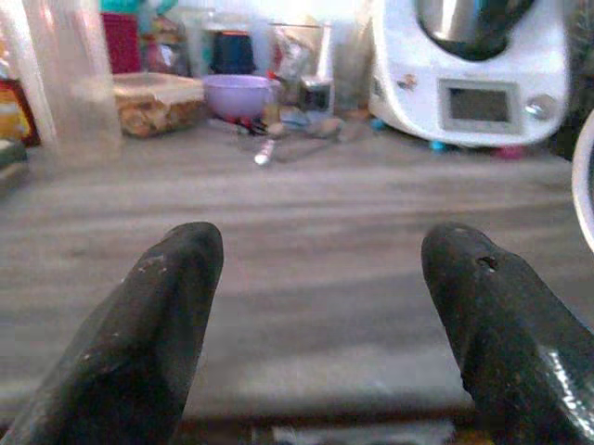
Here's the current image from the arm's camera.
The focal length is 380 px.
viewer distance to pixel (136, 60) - 60.3 centimetres
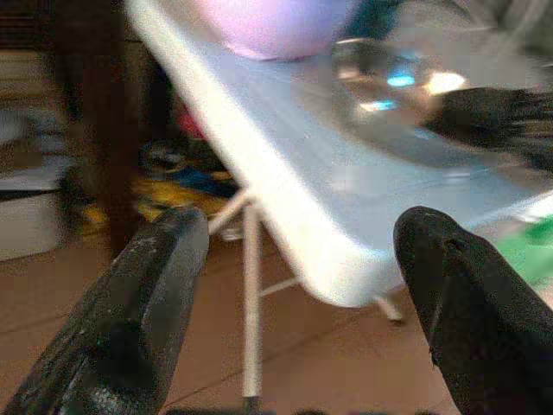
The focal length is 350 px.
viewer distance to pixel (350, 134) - 23.9 centimetres
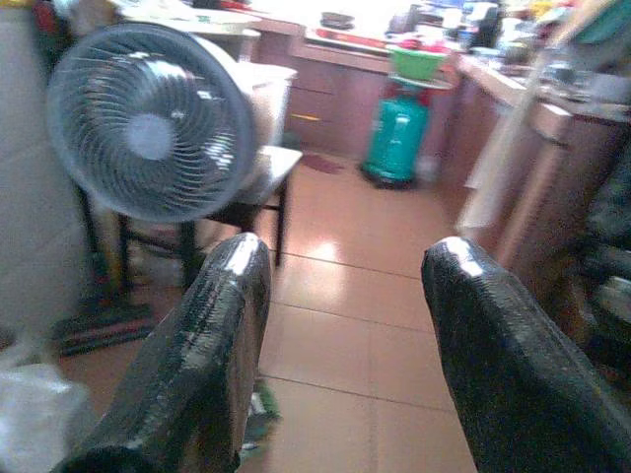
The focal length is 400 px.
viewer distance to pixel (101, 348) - 92.0 centimetres
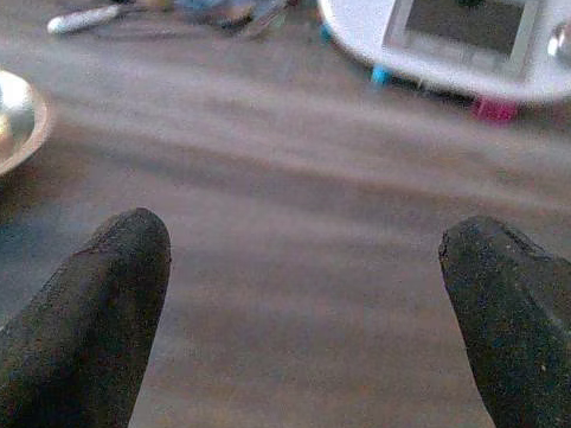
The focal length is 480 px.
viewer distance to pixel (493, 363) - 8.0 centimetres
